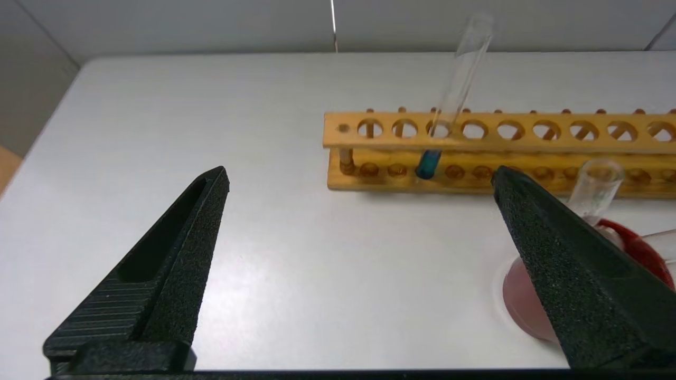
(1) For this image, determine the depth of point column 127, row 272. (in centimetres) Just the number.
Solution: 7.6
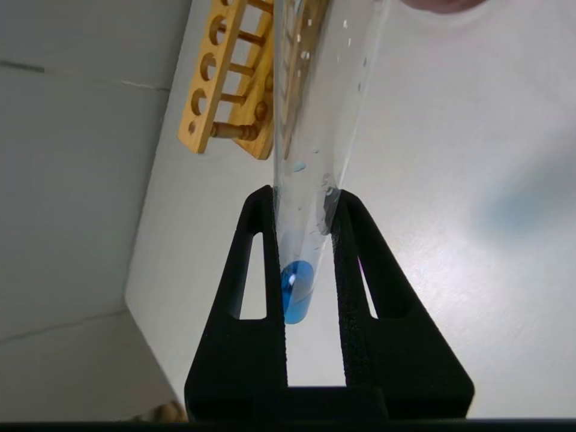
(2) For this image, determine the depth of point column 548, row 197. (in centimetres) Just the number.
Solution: 23.4
